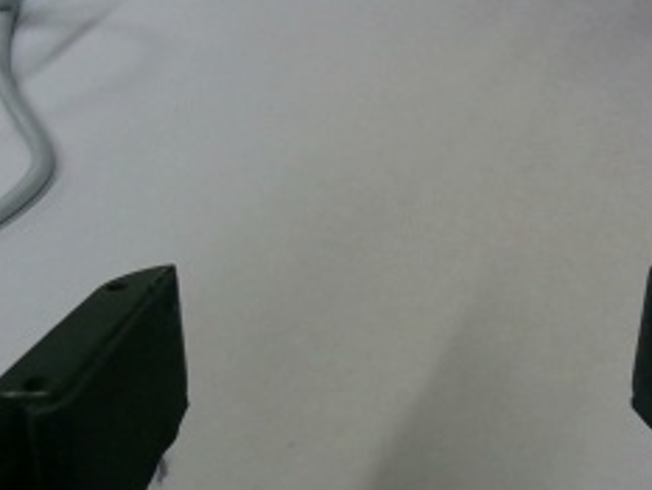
**Question:** camera to the spot at pixel column 619, row 379 distance pls
**Answer:** From the lens, the spot at pixel column 619, row 379 is about 161 mm away.

**Question:** Is the spot at pixel column 561, row 331 nearer to the camera than the spot at pixel column 250, row 113, or the other way round?
**Answer:** Comparing the spot at pixel column 250, row 113 with the spot at pixel column 561, row 331, the nearer to the camera is the spot at pixel column 561, row 331.

**Question:** What distance separates the spot at pixel column 479, row 457 from the camera?
**Answer:** The distance between the camera and the spot at pixel column 479, row 457 comes out to 157 mm.

**Question:** What's the spatial distance between the spot at pixel column 617, row 85 and the spot at pixel column 561, row 331?
**Answer:** The real-world distance between the spot at pixel column 617, row 85 and the spot at pixel column 561, row 331 is approximately 109 mm.

**Question:** the depth at the spot at pixel column 18, row 245?
**Answer:** The estimated depth of the spot at pixel column 18, row 245 from the camera is 227 mm.

**Question:** Distance of the spot at pixel column 617, row 85 from the lens?
**Answer:** The spot at pixel column 617, row 85 sits 225 mm from the camera.

